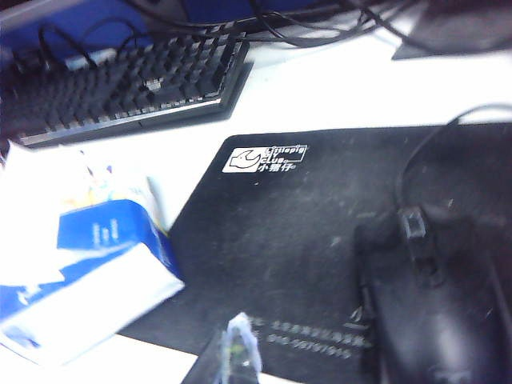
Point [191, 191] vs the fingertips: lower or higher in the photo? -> higher
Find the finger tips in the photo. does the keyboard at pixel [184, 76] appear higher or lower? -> higher
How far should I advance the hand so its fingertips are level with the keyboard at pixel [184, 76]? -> 341 mm
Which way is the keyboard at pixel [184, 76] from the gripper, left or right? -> left
